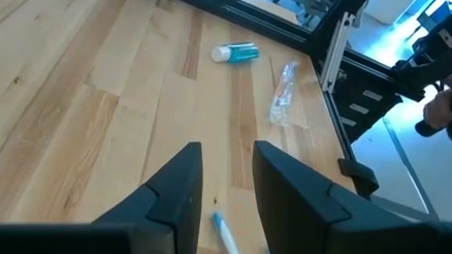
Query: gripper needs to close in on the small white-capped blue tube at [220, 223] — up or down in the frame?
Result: down
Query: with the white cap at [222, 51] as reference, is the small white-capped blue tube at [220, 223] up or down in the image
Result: down
